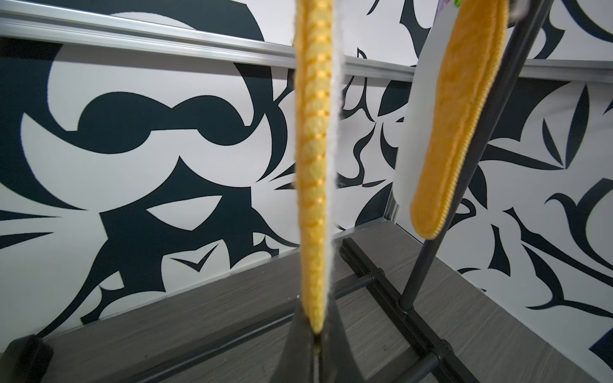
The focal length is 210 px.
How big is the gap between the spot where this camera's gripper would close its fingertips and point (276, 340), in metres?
0.332

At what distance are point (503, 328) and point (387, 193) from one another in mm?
400

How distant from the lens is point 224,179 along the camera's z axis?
405mm

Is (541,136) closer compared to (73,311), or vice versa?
(73,311)

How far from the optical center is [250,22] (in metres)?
0.324

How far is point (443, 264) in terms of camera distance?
21.95 inches

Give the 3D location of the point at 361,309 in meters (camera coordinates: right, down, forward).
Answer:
(0.097, 0.232, 0.423)

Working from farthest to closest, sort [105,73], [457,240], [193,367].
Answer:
[457,240] → [193,367] → [105,73]

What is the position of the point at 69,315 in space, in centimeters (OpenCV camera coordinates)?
(-39.5, 20.0, 34.8)

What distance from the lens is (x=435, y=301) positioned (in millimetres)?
460

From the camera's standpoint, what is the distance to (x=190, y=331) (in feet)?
1.165

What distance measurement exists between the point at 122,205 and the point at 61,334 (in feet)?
0.683

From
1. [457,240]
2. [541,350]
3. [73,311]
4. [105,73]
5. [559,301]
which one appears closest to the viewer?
[105,73]

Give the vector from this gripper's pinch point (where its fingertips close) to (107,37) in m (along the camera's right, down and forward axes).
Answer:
(-0.230, -0.203, 0.143)

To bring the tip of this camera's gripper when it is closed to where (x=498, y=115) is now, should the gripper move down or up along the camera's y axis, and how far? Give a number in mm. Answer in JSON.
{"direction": "up", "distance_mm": 128}

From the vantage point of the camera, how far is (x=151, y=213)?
36.1 cm

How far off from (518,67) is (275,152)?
1.214 ft

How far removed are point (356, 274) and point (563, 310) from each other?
1.371 feet

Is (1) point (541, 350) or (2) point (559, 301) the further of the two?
(2) point (559, 301)

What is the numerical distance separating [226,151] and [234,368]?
0.323m

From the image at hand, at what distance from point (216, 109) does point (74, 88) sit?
16.1cm

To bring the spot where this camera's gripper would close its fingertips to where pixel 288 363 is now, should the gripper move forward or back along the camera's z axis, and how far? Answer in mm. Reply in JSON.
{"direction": "back", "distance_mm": 36}

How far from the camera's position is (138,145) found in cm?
31.5

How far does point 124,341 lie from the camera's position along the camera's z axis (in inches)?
13.09

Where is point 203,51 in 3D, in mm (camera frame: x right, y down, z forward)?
(-144, -166, 284)

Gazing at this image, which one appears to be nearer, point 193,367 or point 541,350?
point 193,367

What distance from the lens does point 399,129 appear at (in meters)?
0.618
